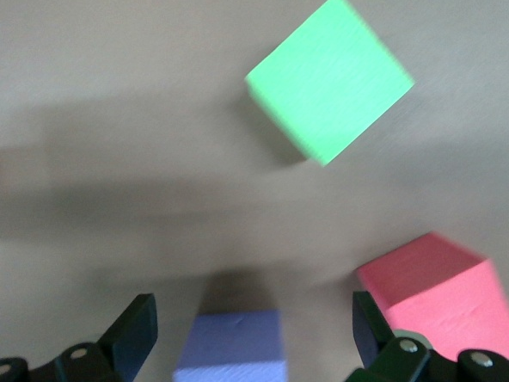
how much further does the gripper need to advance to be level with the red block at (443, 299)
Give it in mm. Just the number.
16
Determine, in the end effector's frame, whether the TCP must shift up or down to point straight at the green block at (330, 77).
up
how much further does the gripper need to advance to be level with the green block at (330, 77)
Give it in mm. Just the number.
13
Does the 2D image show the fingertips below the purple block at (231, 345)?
no
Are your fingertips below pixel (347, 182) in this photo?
yes
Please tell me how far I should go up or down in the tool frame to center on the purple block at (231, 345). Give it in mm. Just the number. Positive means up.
-44
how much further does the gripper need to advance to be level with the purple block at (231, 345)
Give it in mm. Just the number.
29
